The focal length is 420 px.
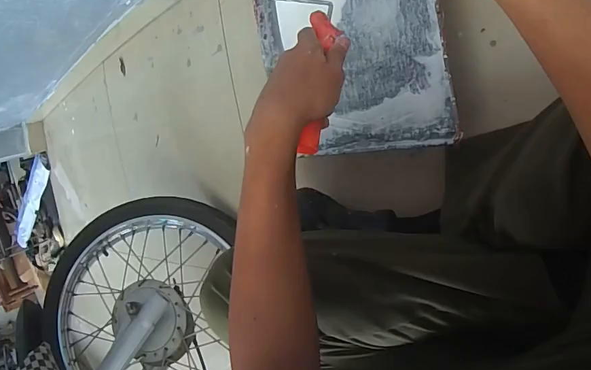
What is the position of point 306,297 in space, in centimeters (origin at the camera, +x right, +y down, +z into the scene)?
(0.7, 10.0, 36.9)

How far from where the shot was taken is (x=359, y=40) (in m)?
0.53

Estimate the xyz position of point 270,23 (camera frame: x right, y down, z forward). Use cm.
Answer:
(-4.6, -23.5, 59.1)

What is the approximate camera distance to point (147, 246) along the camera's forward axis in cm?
83.7

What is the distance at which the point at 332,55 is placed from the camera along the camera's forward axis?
417 mm

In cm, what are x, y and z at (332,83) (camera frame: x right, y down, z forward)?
(3.4, -9.6, 39.0)

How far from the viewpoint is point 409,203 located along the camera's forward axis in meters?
0.58

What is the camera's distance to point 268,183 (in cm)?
35.9

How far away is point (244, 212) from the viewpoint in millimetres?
368

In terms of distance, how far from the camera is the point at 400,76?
0.50 m

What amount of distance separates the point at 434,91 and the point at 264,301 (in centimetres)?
31.0

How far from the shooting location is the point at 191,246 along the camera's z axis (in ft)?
2.75

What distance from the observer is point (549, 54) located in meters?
0.18
